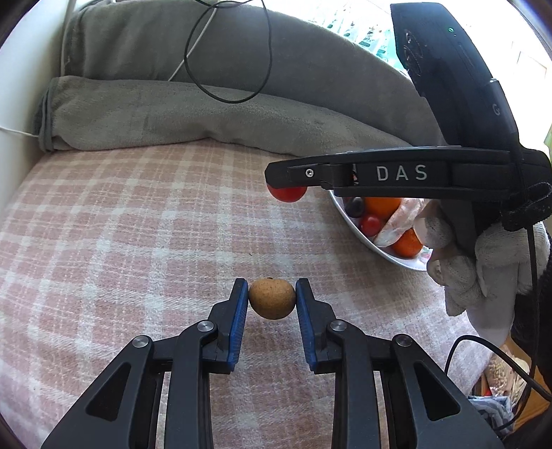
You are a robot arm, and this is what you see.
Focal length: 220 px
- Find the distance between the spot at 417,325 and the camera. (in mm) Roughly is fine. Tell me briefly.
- The camera is separated from the spot at 417,325 by 168 millimeters.
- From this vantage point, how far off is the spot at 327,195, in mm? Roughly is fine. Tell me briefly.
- The spot at 327,195 appears at a camera distance of 266 millimeters.
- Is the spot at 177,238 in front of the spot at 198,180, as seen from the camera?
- yes
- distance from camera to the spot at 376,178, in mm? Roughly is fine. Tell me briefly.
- Relative to the camera, the spot at 376,178 sits at a depth of 78 millimeters.
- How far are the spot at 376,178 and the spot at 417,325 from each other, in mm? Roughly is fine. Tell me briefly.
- A string stretched from the spot at 376,178 to the spot at 417,325 would measure 182 millimeters.
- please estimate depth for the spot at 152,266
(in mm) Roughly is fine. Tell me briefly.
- The spot at 152,266 is at a depth of 136 millimeters.
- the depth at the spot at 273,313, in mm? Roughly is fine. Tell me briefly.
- In this image, the depth of the spot at 273,313 is roughly 110 millimeters.
